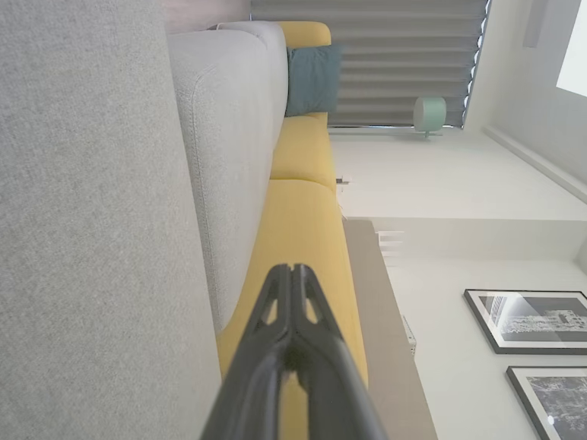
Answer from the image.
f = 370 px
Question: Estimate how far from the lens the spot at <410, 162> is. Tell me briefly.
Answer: Depth: 295.7 cm.

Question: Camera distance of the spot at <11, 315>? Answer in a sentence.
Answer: It's roughly 15.9 cm from the lens.

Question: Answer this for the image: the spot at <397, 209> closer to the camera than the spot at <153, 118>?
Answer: no

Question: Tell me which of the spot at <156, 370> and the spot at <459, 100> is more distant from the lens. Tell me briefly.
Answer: The spot at <459, 100>, by depth.

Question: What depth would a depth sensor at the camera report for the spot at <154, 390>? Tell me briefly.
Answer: Around 29.6 cm.

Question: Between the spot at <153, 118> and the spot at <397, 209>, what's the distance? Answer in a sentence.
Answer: They're about 206.2 cm apart.

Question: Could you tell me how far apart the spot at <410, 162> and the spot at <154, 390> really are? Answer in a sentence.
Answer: My estimate is 291.3 cm.

